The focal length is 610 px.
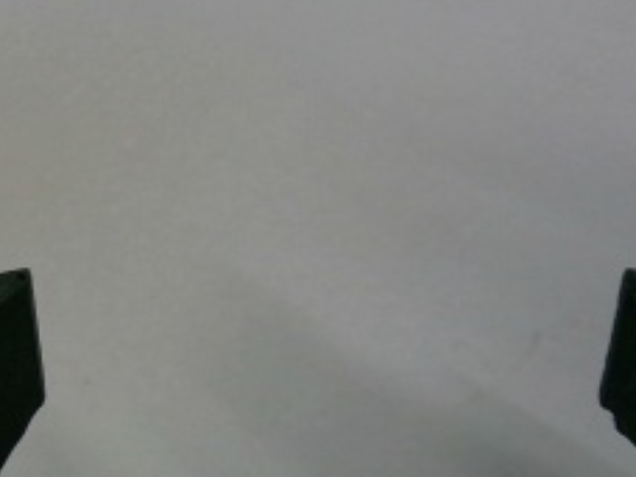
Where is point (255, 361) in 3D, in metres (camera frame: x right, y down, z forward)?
(-0.015, 0.030, 0.145)

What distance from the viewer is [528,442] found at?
0.415ft

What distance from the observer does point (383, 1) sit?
0.732 ft

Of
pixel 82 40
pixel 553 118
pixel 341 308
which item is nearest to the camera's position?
pixel 341 308

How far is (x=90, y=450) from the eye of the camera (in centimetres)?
13.7

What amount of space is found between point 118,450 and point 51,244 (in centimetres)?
7.2

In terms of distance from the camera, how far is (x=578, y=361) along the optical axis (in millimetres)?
135

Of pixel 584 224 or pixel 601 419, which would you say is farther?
pixel 584 224

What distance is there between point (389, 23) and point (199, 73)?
69 mm

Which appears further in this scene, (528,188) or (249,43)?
(249,43)

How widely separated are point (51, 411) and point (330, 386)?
7.0 cm

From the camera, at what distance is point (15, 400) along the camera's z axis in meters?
0.079

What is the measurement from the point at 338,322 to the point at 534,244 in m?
0.052

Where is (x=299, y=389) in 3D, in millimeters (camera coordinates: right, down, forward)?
(-4, 35, 140)

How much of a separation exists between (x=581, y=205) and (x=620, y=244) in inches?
0.55

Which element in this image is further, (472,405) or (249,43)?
(249,43)

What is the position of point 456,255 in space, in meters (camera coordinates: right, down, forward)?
(0.034, 0.004, 0.155)

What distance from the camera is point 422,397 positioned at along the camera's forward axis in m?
0.135

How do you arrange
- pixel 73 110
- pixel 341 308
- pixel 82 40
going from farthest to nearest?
pixel 82 40 > pixel 73 110 > pixel 341 308

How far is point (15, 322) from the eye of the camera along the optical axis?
0.080m

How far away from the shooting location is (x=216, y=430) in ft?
0.447

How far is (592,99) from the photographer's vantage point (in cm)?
18.0
